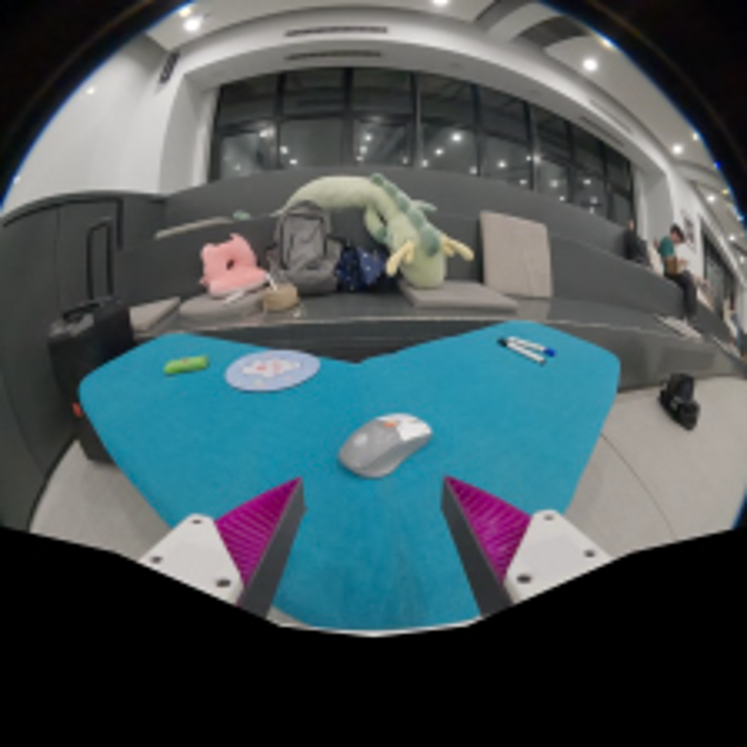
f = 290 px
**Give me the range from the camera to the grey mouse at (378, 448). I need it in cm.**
32.7

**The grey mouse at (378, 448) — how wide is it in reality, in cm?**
6.0

